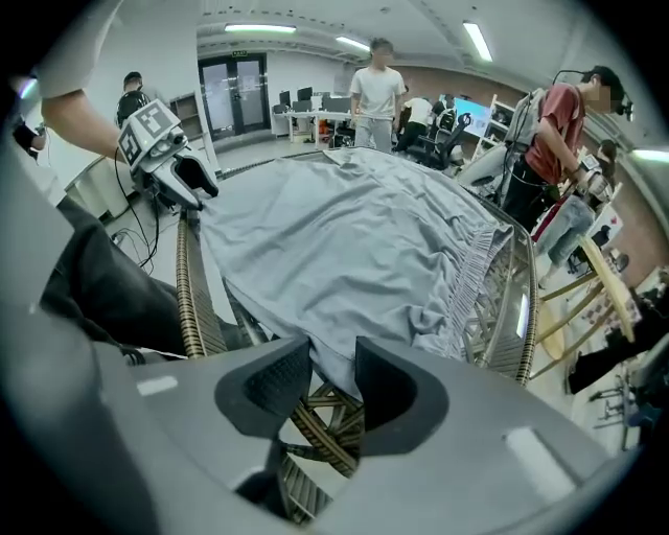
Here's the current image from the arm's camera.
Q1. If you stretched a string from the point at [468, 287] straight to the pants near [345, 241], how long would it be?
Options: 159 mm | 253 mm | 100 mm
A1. 159 mm

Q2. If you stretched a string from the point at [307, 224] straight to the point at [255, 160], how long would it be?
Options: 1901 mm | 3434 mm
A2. 3434 mm

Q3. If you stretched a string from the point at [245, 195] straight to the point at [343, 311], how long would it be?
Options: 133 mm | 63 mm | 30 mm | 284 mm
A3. 284 mm

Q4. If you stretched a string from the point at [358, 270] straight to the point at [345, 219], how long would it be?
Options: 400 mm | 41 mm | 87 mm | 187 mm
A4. 87 mm

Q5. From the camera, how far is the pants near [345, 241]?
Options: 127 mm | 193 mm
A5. 193 mm

